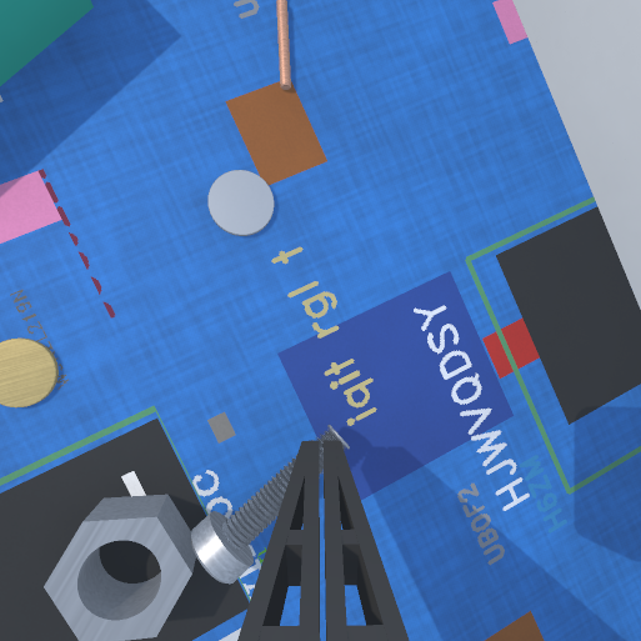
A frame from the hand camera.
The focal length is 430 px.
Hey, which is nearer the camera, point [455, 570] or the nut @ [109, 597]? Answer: the nut @ [109, 597]
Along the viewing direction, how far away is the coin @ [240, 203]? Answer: around 136 mm
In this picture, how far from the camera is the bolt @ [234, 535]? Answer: around 121 mm
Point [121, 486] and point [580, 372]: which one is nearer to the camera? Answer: point [121, 486]
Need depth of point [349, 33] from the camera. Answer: around 146 mm
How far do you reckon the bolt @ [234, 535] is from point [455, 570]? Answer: around 79 mm
